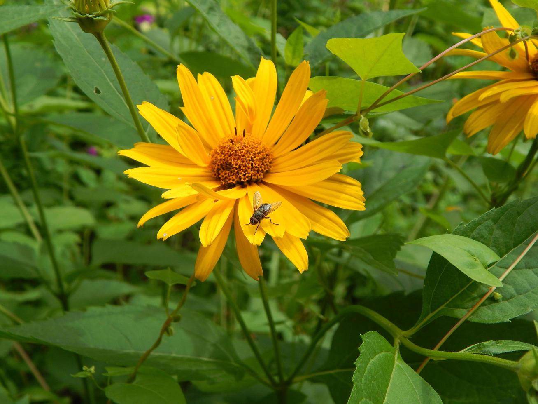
<question>Along the viewing direction, how far away is the yellow petal at x=170, y=175 (meters)?</question>
<answer>0.199 meters from the camera.</answer>
<question>For this image, determine the depth of the fly. Measure in meters.</question>
<answer>I'd estimate 0.189 meters.</answer>
<question>Estimate how far from the lens the green stem at x=242, y=324 is. Measure in meters.</question>
<answer>0.228 meters.</answer>
<question>Work out how far the orange flower center at x=240, y=160 is from the camera's viewpoint. Measure in meters.</question>
<answer>0.203 meters.</answer>
<question>Say which is nearer to the lens: point x=269, y=149 or point x=421, y=50.</question>
<answer>It's point x=269, y=149.</answer>
